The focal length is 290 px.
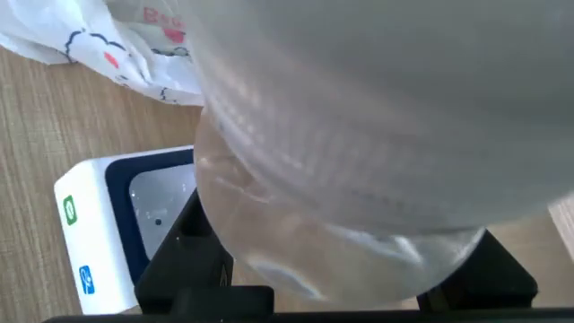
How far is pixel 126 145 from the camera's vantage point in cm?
25.1

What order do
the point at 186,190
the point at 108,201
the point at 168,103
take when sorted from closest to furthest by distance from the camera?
the point at 108,201 → the point at 186,190 → the point at 168,103

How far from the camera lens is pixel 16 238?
0.18 meters

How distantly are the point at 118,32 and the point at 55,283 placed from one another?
17.6cm

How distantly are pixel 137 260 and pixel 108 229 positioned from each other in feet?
0.08

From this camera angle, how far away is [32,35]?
0.697 feet

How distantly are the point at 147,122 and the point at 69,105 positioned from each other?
0.200 feet

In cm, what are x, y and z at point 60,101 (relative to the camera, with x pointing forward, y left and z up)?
(22.7, 17.6, 4.5)

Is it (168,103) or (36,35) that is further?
(168,103)

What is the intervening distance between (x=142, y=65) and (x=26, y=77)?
0.08 meters

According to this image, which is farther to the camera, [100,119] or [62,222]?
[100,119]

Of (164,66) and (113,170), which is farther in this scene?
(164,66)

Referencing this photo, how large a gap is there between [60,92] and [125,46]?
70 mm

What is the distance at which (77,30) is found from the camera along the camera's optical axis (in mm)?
202

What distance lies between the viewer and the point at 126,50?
0.700 ft

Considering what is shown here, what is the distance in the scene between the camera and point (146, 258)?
0.585ft

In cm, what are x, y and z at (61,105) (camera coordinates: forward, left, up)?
(22.6, 17.5, 4.2)

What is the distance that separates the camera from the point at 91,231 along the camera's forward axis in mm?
172

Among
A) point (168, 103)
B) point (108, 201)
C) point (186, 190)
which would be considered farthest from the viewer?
point (168, 103)

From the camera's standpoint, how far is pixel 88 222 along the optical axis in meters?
0.17

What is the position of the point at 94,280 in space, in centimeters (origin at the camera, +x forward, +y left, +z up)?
(17.5, 11.6, -7.3)

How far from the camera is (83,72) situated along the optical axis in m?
0.25

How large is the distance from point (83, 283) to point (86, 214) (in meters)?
0.05
